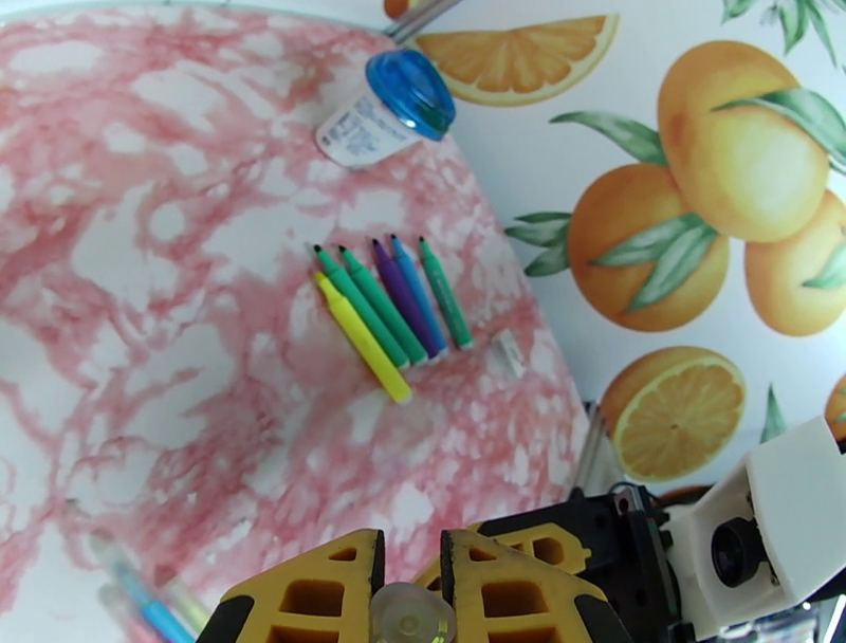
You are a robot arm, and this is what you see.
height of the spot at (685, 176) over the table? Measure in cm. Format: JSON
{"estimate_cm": 28.6}

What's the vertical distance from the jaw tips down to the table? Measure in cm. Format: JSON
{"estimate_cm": 18.2}

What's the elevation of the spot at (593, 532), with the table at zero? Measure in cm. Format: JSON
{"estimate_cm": 19.5}

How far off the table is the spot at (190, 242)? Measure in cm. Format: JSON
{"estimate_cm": 0.0}

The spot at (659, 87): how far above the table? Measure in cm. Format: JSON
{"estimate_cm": 31.3}

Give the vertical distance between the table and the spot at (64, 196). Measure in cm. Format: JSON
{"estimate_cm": 0.0}

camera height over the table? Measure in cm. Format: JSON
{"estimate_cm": 24.9}

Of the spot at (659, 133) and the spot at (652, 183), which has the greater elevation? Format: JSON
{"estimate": "spot at (659, 133)"}

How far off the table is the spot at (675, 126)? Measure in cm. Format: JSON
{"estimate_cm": 30.6}

